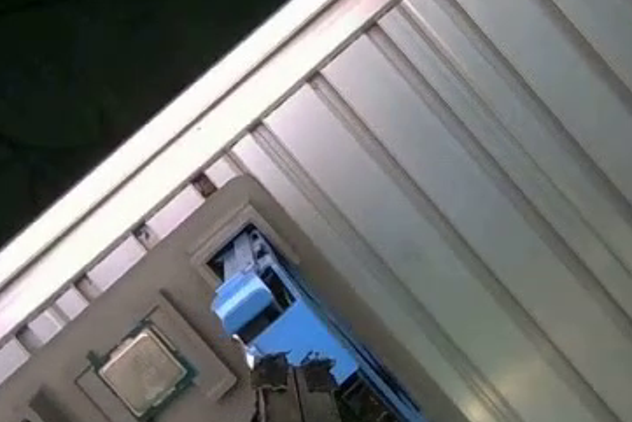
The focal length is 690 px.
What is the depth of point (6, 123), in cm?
117.1
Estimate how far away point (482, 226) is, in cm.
36.2
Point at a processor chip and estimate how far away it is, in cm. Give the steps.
Pixel: (144, 373)
Edges: (120, 346), (167, 398)
Apparent size = sqrt((167 - 120)^2 + (398 - 346)^2) = 70 px
Real size: about 3.4 cm
Depth = focal length * real size / apparent size = 690 * 3.4 / 70 = 33.5 cm
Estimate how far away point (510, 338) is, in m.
0.360
